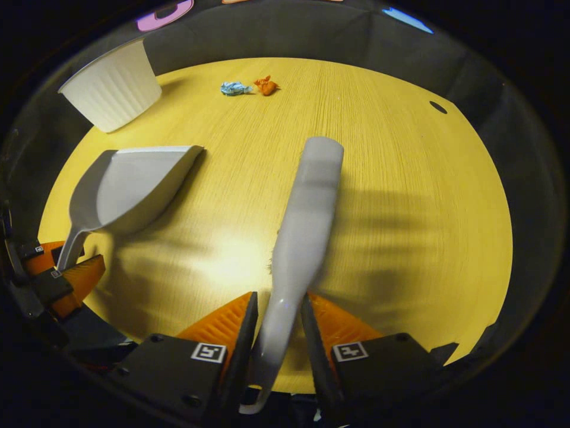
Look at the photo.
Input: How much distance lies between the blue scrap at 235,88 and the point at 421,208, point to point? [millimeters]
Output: ~338mm.
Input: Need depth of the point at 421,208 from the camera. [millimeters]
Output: ~192mm.
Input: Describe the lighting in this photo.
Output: Dim edges, with a bright glare in the middle
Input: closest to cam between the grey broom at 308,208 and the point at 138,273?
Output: The grey broom at 308,208.
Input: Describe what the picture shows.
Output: A robot gripper holds a grey brush over a table with a grey dustpan, a white bin and two crumpled scraps, one blue and one orange.
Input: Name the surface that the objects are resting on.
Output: A yellowish wood-grain tabletop
